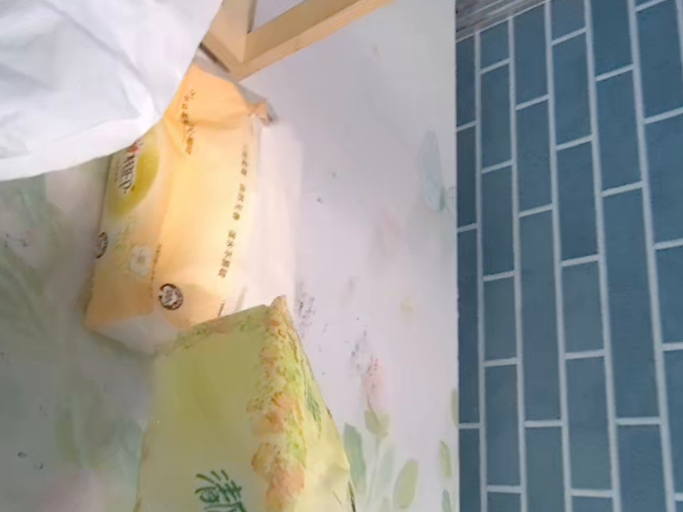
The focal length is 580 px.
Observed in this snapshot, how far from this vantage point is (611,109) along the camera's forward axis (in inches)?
26.57

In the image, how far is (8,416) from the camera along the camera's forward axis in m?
0.20

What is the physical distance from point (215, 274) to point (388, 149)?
0.31 metres

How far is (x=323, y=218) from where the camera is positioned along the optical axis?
424 mm

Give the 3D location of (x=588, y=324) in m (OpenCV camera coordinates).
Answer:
(0.247, 0.070, 0.616)

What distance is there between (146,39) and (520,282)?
22.06 inches

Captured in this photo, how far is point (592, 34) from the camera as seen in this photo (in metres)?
0.71

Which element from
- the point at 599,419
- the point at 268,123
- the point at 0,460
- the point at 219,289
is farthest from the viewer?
the point at 599,419

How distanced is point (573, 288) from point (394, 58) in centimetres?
28.8

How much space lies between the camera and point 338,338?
42.0 cm

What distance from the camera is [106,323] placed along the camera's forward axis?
233mm

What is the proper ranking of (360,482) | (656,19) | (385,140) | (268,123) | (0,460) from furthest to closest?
1. (656,19)
2. (385,140)
3. (360,482)
4. (268,123)
5. (0,460)

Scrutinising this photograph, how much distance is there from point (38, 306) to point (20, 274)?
1.4 centimetres

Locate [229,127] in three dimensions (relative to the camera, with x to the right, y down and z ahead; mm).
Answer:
(-53, -53, 271)

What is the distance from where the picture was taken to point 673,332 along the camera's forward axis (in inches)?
22.62

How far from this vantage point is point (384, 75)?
0.55 meters

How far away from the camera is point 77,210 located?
9.76 inches

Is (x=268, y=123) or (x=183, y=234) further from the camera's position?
(x=268, y=123)

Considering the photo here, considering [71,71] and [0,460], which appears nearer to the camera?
[71,71]

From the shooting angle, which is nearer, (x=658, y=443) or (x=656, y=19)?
(x=658, y=443)

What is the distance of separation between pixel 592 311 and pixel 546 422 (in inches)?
4.56

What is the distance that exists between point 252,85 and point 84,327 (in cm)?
19.1

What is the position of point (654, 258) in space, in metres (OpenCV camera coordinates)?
(0.300, 0.008, 0.606)
